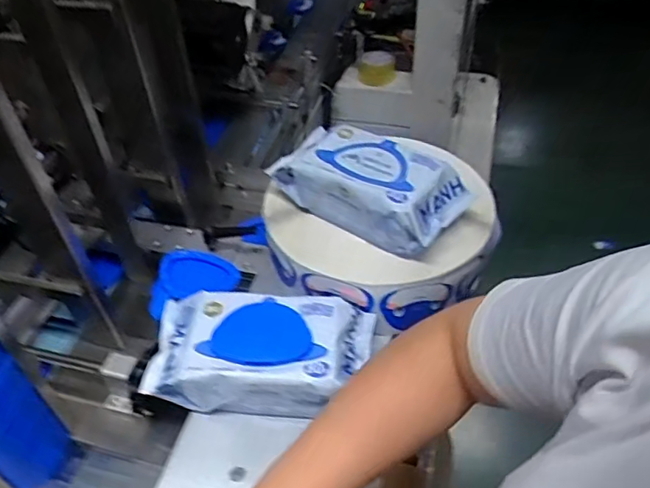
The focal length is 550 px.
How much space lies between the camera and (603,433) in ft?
0.845

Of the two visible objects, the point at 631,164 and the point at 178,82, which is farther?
the point at 631,164

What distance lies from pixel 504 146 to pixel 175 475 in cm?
250.7

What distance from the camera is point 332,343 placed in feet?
1.753

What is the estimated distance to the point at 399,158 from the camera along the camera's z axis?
616mm

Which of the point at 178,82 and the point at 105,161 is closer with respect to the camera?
the point at 105,161

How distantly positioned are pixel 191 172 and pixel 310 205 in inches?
10.62

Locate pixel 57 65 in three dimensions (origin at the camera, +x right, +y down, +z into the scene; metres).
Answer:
(-0.248, -0.165, 0.512)

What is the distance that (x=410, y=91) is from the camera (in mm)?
1290

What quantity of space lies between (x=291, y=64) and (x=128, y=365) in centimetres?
79.0

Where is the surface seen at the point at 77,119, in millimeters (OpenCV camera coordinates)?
(-248, -124, 553)

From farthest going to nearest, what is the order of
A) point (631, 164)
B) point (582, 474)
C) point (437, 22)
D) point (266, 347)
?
point (631, 164), point (437, 22), point (266, 347), point (582, 474)

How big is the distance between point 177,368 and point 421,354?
0.772ft

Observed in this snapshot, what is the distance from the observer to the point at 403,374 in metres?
0.437

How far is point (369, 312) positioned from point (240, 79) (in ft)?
1.776

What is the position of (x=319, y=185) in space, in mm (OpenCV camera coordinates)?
(-6, -65, 614)

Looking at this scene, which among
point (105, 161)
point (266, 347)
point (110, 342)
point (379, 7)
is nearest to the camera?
point (266, 347)

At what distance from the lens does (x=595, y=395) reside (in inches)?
10.72

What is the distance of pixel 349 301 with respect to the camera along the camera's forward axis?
59.3 cm

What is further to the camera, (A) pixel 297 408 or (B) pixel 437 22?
(B) pixel 437 22

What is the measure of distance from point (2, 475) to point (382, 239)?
1.428ft

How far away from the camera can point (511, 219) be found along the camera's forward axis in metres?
1.864

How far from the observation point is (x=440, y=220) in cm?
60.5
